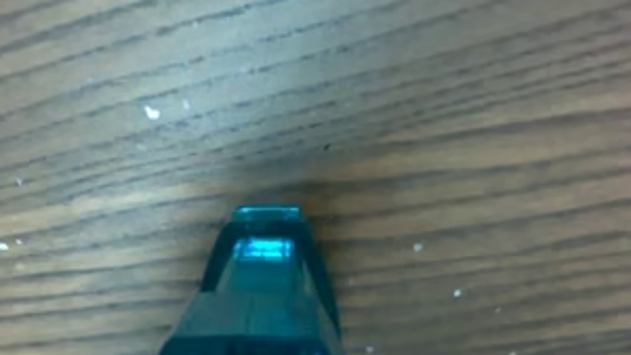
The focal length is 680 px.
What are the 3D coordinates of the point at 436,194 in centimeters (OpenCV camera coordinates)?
(3.5, 0.5, 21.1)

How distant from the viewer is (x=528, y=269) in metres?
0.215

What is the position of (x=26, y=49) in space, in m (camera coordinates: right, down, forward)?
(-0.088, -0.039, 0.199)

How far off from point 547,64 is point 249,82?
85 mm

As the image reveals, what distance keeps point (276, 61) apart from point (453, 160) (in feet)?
0.195

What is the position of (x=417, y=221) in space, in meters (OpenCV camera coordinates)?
(0.030, 0.014, 0.211)

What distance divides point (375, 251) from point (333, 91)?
0.050m

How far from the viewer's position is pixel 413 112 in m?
0.208

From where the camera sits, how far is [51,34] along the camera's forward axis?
0.654ft

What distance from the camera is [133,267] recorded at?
8.16 inches

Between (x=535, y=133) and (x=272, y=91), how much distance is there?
3.04 inches

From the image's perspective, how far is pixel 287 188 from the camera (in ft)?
0.683

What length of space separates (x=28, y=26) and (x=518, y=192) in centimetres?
15.4

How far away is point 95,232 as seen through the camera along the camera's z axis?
206 mm

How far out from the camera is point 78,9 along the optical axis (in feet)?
0.654

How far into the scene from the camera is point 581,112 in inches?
8.32

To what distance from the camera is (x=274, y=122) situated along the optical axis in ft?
0.676

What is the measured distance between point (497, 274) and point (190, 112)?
0.342 ft
